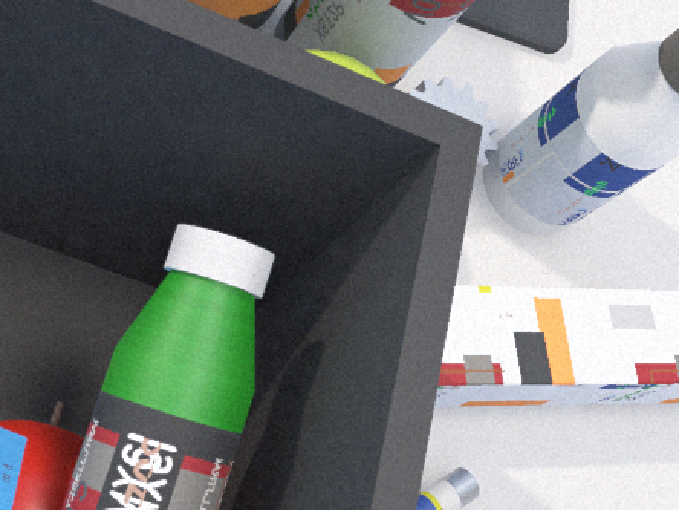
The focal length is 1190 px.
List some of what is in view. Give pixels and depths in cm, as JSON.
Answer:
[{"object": "bottle", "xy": [161, 435], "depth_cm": 32.0}]

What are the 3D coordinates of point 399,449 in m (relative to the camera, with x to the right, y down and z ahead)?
(0.015, 0.048, 0.298)

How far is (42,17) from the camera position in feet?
1.04

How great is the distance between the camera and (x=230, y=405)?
0.33 m

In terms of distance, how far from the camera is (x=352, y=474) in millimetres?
309

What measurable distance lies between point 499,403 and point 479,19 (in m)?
0.19

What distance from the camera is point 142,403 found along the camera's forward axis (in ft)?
1.06

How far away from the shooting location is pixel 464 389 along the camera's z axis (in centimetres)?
47.5

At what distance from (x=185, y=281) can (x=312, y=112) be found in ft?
0.20

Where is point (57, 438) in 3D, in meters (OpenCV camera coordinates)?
(-0.088, 0.057, 0.368)

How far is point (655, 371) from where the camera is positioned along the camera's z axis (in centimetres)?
50.7

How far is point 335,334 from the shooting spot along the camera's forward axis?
364mm

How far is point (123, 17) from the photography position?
311 mm
